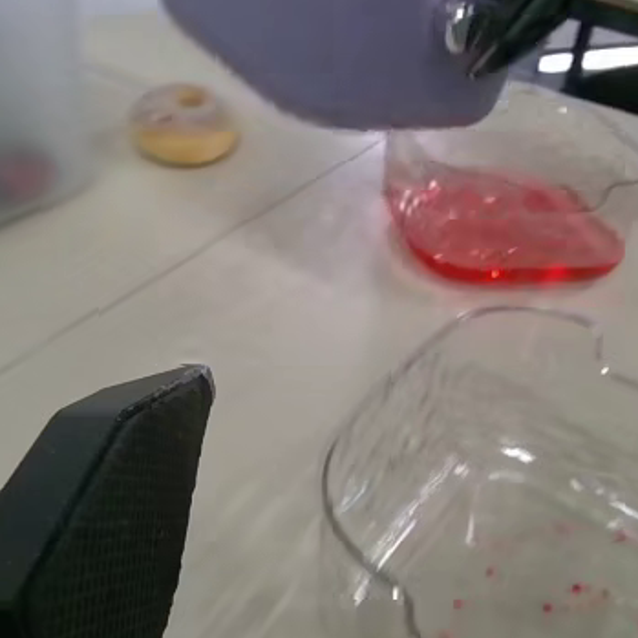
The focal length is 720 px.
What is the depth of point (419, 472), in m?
0.301
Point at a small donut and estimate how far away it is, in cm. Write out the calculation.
Pixel: (181, 127)
Edge pixels: (130, 125), (233, 125)
Size in the image = 233 - 130 = 103 px
Physical size ≈ 7.1 cm
Distance from the camera = focal length · physical size / size in the image = 720 · 7.1 / 103 = 49.6 cm
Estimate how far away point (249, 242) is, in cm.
43.9
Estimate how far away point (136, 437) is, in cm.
7.4
